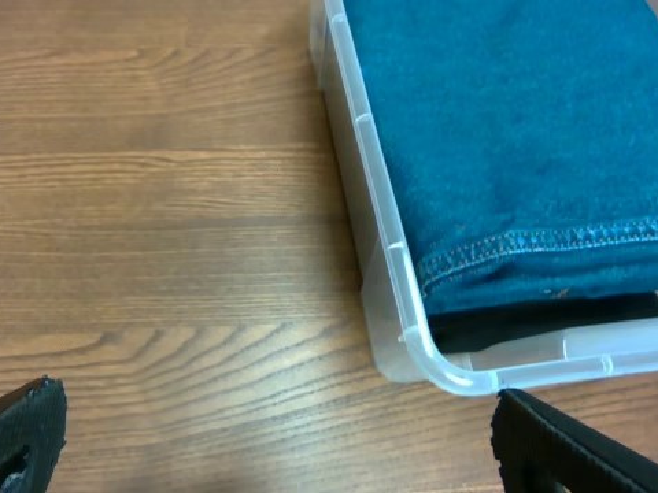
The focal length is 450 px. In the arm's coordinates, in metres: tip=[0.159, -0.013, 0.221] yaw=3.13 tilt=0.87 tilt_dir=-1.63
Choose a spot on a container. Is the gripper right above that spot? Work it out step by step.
Container: at (596, 351)
Where the gripper would land: (255, 430)
Error right in the picture ≈ 0.178 m
Error up in the picture ≈ 0.037 m
Picture right, in the arm's axes = (cos(yaw), sin(yaw)) = (cos(3.13), sin(3.13)) = (-1.000, 0.012)
Picture up, in the arm's axes = (-sin(yaw), cos(yaw)) = (-0.012, -1.000)
Move = error right × picture right + error up × picture up = 0.178 × (-1.000, 0.012) + 0.037 × (-0.012, -1.000) = (-0.178, -0.035) m
Goal = tip + move = (0.159, -0.013) + (-0.178, -0.035) = (-0.019, -0.048) m
Distance to move = √((-0.178)² + (-0.035)²) = 0.181 m
Lined up (within 0.02 m)? 0.181 ≥ 0.02, so no
